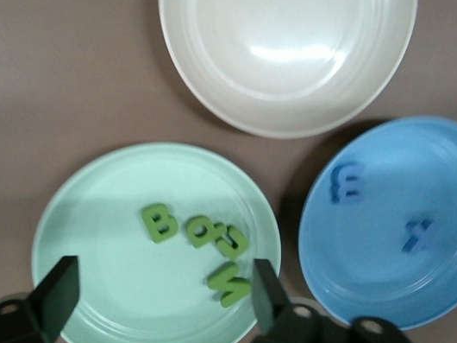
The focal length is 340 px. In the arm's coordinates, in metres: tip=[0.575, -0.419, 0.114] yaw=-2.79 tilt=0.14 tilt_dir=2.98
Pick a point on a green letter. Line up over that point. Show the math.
Green letter: pixel (162, 225)
Where the gripper would land: (158, 208)
Offset right in the image ~ 0.003 m
Offset up in the image ~ -0.017 m
Image right, in the arm's axes = (cos(yaw), sin(yaw)) = (cos(-2.79), sin(-2.79)) = (-0.939, -0.344)
Image up, in the arm's axes = (-sin(yaw), cos(yaw)) = (0.344, -0.939)
Move = offset right * image right + offset up * image up = 0.003 * (-0.939, -0.344) + (-0.017) * (0.344, -0.939) = (-0.009, 0.015) m
Goal = tip + move = (0.575, -0.419) + (-0.009, 0.015) = (0.566, -0.404) m
Distance to move = sqrt((-0.009)**2 + 0.015**2) = 0.017 m
Lined up before the move (within 0.02 m)? 0.017 < 0.02, so yes
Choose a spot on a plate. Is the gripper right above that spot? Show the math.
Plate: pixel (286, 34)
Where the gripper would land: (158, 208)
Offset right in the image ~ 0.106 m
Offset up in the image ~ 0.135 m
Image right, in the arm's axes = (cos(yaw), sin(yaw)) = (cos(-2.79), sin(-2.79)) = (-0.939, -0.344)
Image up, in the arm's axes = (-sin(yaw), cos(yaw)) = (0.344, -0.939)
Move = offset right * image right + offset up * image up = 0.106 * (-0.939, -0.344) + 0.135 * (0.344, -0.939) = (-0.053, -0.163) m
Goal = tip + move = (0.575, -0.419) + (-0.053, -0.163) = (0.522, -0.582) m
Distance to move = sqrt((-0.053)**2 + (-0.163)**2) = 0.171 m
Lined up (within 0.02 m)? 0.171 >= 0.02, so no
